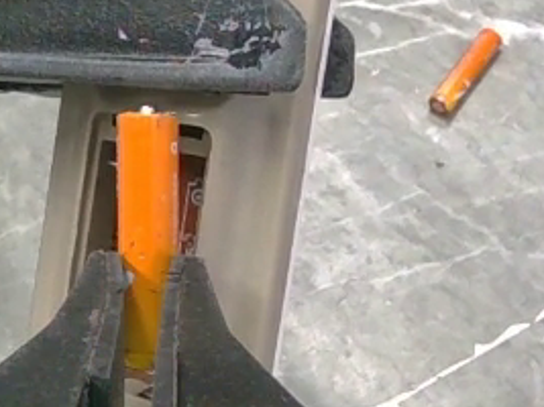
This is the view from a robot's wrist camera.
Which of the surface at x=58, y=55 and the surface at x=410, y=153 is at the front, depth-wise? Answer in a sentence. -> Between the surface at x=58, y=55 and the surface at x=410, y=153, the one that comes first in depth is the surface at x=58, y=55.
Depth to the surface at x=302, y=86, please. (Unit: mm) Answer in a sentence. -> The range from the camera to the surface at x=302, y=86 is 157 mm.
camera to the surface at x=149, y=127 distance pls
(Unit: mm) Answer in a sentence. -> The camera is separated from the surface at x=149, y=127 by 138 mm.
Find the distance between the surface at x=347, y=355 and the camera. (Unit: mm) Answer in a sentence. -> In this image, the depth of the surface at x=347, y=355 is roughly 342 mm.
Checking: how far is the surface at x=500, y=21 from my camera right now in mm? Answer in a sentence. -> The surface at x=500, y=21 has a depth from the camera of 398 mm.
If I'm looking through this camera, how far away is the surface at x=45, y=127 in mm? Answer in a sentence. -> The surface at x=45, y=127 is at a depth of 400 mm.
